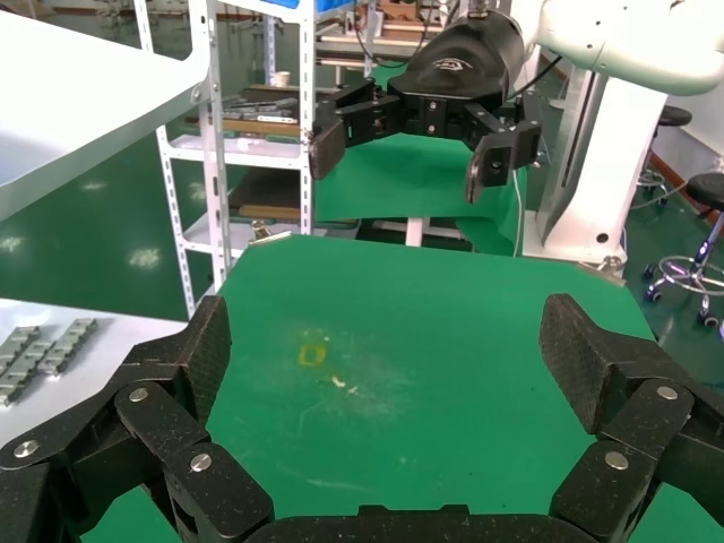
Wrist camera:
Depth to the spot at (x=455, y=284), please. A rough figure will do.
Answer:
0.72 m.
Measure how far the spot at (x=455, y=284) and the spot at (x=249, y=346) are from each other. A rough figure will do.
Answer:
0.31 m.
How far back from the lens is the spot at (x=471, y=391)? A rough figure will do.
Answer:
0.55 m.
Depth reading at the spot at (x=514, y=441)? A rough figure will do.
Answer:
0.50 m.
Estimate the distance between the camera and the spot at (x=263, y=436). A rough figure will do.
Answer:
0.48 m.
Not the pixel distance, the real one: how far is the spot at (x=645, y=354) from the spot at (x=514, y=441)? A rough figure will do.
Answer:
0.41 m.
